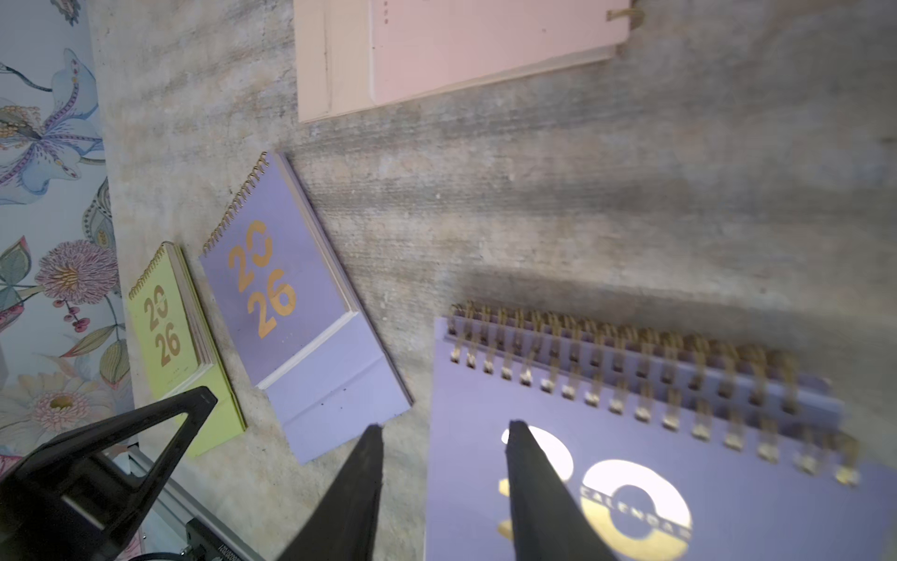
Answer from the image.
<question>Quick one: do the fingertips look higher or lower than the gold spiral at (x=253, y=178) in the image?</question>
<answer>Lower.</answer>
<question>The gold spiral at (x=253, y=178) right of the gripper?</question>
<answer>Nope.</answer>
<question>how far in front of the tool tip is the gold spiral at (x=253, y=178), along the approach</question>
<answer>~19.8 cm.</answer>
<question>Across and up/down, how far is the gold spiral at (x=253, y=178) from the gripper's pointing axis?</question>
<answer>15.3 cm left / 3.5 cm up.</answer>
